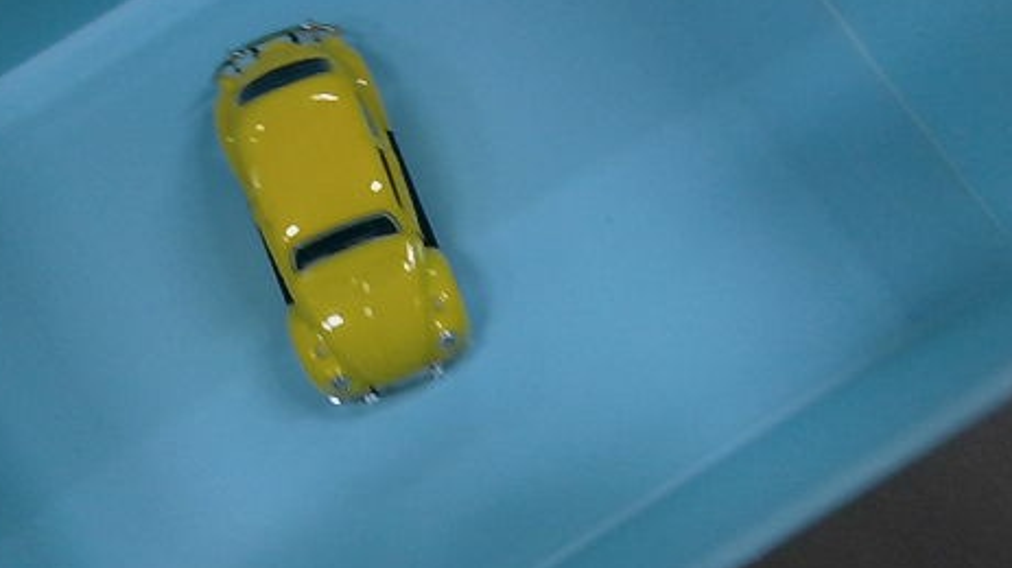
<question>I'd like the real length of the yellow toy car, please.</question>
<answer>Around 10.7 cm.</answer>
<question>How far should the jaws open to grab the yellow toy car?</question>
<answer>Around 4.3 cm.</answer>
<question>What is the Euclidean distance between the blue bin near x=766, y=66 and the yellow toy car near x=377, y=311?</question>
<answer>Around 14.4 cm.</answer>
